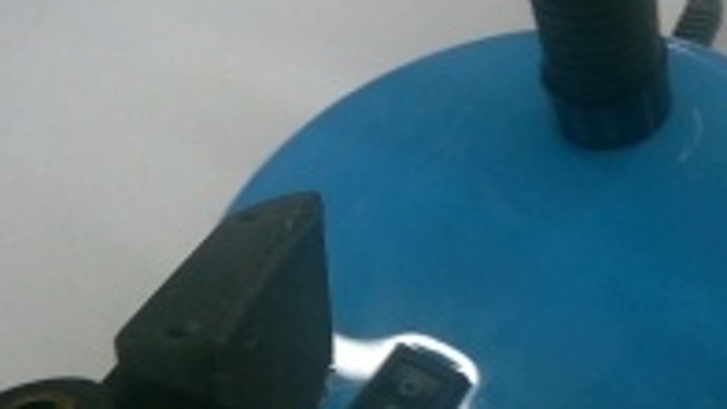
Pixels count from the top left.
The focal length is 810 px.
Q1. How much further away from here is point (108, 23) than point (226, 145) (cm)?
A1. Something like 6.2 cm.

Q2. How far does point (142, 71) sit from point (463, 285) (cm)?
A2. Around 15.4 cm.

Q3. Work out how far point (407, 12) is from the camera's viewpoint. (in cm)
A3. Somewhere near 23.2 cm.

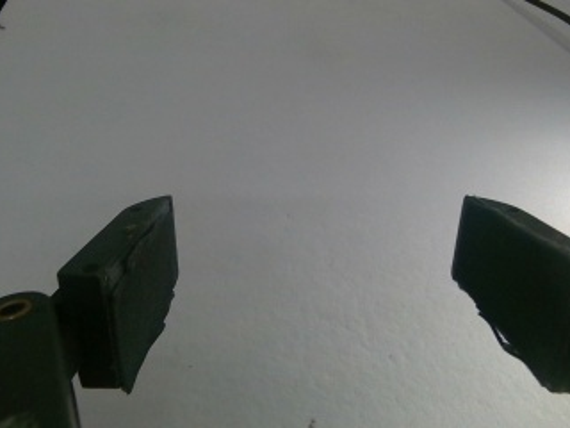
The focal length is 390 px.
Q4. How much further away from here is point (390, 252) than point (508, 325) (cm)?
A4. Something like 8.8 cm.

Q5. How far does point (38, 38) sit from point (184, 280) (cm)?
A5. Around 20.0 cm.

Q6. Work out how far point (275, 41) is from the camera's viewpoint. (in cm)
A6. Somewhere near 27.2 cm.

